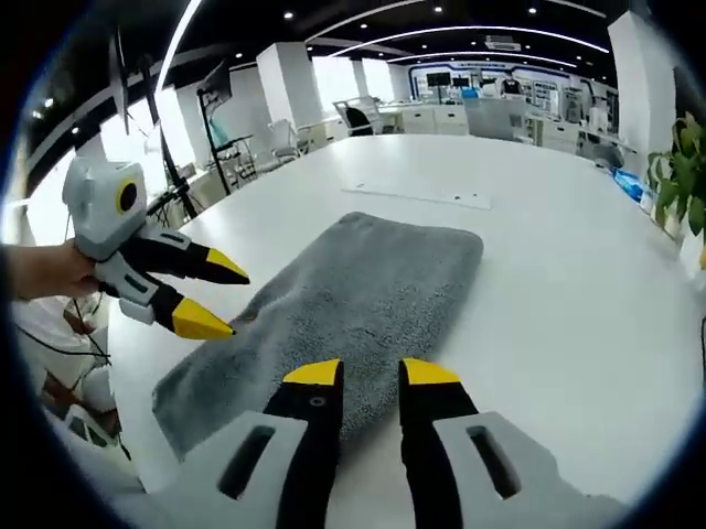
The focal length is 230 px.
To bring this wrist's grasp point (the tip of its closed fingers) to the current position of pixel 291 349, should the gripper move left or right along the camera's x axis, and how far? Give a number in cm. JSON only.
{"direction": "left", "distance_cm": 7.0}

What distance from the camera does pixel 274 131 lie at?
9.686ft

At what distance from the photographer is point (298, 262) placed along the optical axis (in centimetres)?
25.8

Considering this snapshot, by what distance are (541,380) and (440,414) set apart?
130 mm

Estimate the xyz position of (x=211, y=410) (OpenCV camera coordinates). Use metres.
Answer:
(-0.125, 0.125, 0.127)

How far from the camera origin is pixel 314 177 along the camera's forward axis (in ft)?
1.883

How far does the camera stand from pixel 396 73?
17.724 ft

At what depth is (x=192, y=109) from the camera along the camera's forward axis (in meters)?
2.923

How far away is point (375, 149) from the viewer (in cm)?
72.3

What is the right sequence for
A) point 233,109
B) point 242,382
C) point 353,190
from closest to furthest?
point 242,382, point 353,190, point 233,109

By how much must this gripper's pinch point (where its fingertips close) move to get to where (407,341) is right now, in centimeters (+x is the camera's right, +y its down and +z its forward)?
(2.1, 0.8, 3.8)

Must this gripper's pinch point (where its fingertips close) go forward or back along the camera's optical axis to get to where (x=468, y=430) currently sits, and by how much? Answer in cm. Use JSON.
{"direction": "back", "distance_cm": 7.7}

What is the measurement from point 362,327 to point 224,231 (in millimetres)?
398

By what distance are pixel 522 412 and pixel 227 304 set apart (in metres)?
0.317

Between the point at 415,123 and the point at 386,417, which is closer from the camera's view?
the point at 386,417

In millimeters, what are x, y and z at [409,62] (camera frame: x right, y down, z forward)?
(1362, -5926, 5175)

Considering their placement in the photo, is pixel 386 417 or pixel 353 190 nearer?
pixel 386 417

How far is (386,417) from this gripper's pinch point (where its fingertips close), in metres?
0.054

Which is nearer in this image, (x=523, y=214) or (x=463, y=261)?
(x=463, y=261)

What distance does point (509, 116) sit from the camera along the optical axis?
5.224ft

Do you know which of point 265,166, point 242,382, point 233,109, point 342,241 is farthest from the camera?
point 233,109

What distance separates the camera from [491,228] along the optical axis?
276 millimetres

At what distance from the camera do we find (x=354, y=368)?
0.153 meters

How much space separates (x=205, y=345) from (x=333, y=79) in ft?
20.344

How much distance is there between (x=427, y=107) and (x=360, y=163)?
228.3 centimetres

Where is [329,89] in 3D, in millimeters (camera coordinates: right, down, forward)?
(-852, -3988, 4494)

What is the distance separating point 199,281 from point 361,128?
2337mm
